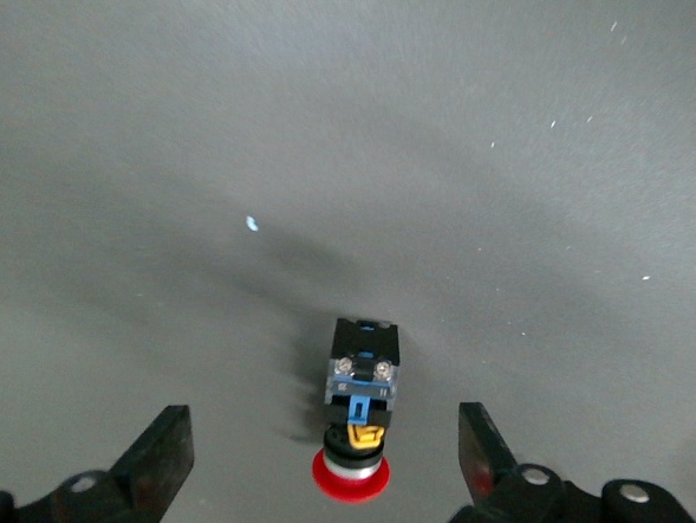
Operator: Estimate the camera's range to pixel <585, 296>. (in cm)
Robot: Maybe 20.8 centimeters.
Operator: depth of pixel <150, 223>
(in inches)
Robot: Its depth is about 8.2 inches.
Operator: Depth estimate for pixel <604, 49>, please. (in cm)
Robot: The depth is 17.3 centimeters.
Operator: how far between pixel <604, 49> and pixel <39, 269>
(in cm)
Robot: About 26.6 centimeters.
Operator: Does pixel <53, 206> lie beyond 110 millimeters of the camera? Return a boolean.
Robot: true
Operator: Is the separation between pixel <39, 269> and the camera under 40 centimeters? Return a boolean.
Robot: true
